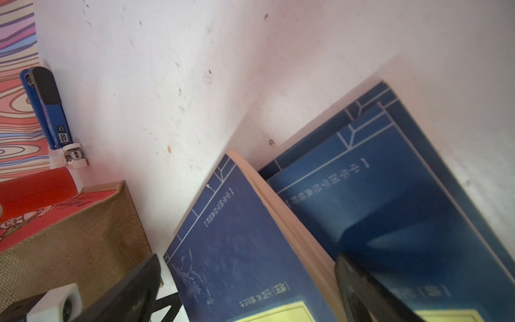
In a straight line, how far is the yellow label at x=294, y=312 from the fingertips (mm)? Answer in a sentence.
I estimate 46 mm.
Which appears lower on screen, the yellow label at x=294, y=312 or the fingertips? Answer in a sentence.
In the frame, the yellow label at x=294, y=312 appears lower than the fingertips.
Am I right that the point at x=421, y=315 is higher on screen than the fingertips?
No.
